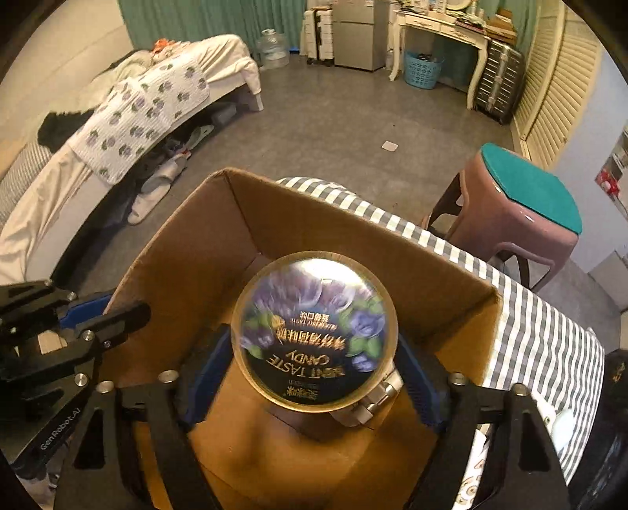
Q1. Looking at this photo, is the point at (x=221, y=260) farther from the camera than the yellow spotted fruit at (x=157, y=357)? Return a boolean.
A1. Not found.

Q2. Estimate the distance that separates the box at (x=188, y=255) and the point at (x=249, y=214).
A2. 2.2 inches.

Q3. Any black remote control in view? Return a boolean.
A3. False

